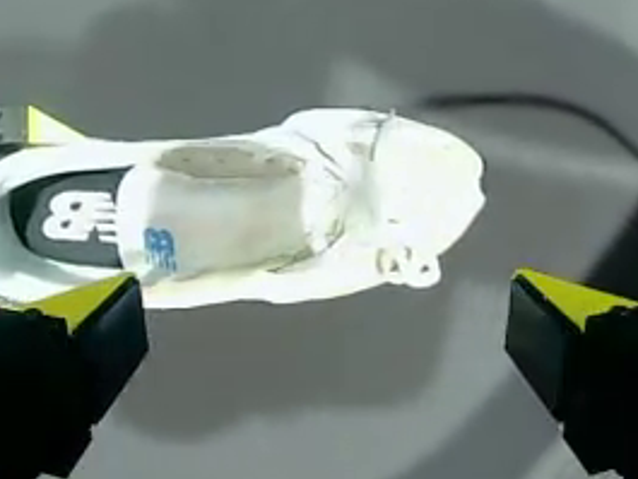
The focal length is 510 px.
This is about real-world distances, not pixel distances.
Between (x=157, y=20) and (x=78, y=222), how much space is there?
13.3cm

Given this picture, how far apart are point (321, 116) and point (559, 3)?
0.714 feet

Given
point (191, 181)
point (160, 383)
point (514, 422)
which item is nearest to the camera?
point (191, 181)

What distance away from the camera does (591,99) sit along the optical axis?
35.6 centimetres

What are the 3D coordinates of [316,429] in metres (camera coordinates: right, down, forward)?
(-0.002, 0.137, 0.347)

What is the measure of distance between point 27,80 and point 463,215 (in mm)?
276

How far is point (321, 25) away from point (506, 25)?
141 millimetres

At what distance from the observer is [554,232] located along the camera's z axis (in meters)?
0.364

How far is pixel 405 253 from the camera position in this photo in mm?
271

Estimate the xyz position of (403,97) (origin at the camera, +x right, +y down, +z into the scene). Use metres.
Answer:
(0.055, -0.092, 0.322)

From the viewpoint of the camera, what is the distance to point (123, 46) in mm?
280

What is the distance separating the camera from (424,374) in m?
0.358

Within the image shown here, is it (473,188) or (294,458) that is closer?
(473,188)

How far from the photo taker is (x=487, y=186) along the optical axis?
0.345m

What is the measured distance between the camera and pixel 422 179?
27.1 cm

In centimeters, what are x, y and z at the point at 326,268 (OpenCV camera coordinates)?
(0.3, 1.4, 25.2)

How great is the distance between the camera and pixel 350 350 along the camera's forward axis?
0.342m

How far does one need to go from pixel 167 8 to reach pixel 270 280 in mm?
178

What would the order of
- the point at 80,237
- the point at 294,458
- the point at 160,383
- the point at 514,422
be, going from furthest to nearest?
1. the point at 514,422
2. the point at 294,458
3. the point at 160,383
4. the point at 80,237

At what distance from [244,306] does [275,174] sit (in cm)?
12.1

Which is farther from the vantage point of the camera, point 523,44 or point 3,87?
point 523,44

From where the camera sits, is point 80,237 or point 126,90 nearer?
point 80,237

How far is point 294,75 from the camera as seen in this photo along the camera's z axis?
30.5 centimetres
